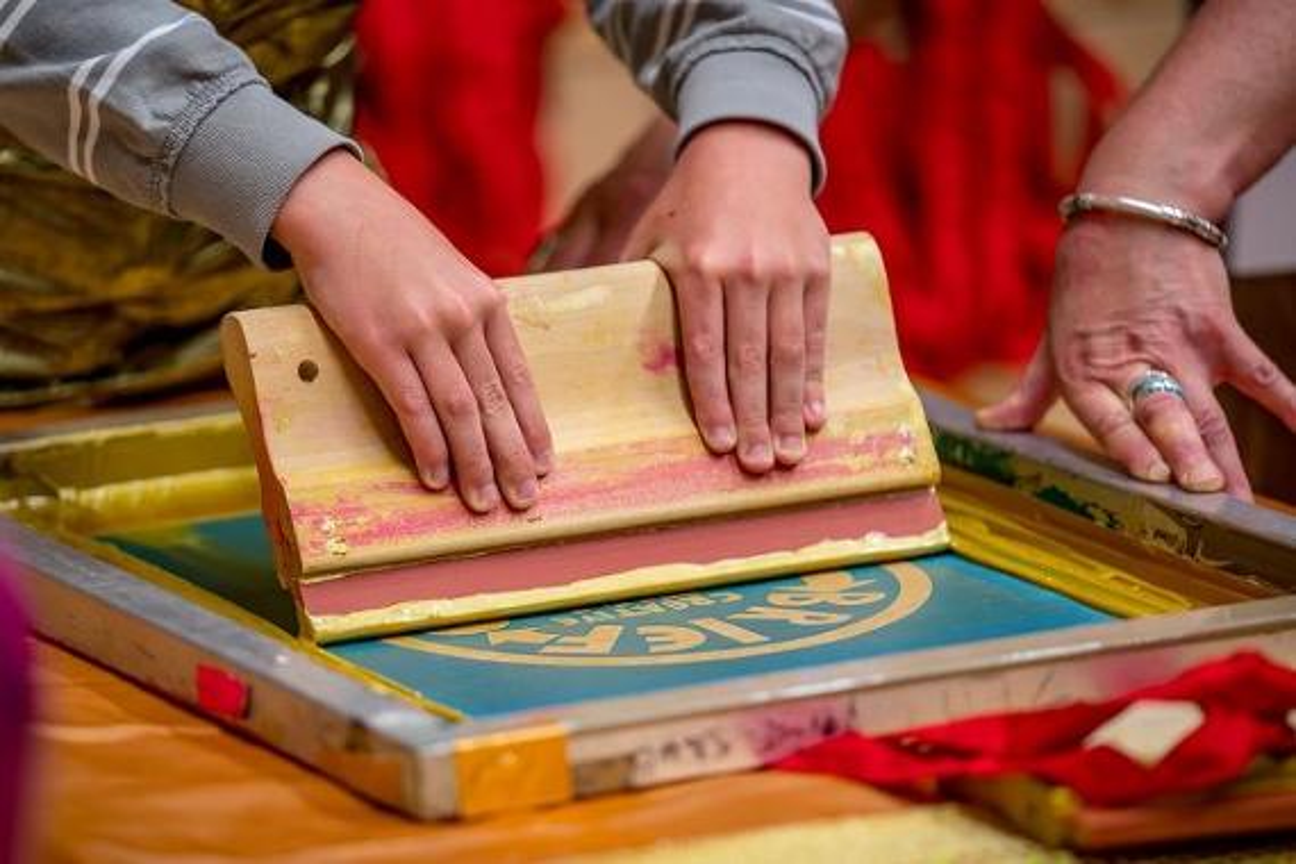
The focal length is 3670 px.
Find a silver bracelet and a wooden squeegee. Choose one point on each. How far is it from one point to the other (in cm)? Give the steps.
Silver bracelet: at (1144, 212), depth ~ 162.1 cm
Wooden squeegee: at (599, 474), depth ~ 147.9 cm
Gap across the image ~ 26.5 cm
Depth gap = 162.1 - 147.9 = 14.2 cm
Distance = sqrt(gap across the image**2 + depth gap**2) = sqrt(26.5**2 + 14.2**2) = 30.1 cm
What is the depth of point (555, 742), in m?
1.245
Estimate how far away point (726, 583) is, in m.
1.487
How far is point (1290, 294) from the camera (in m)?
1.821
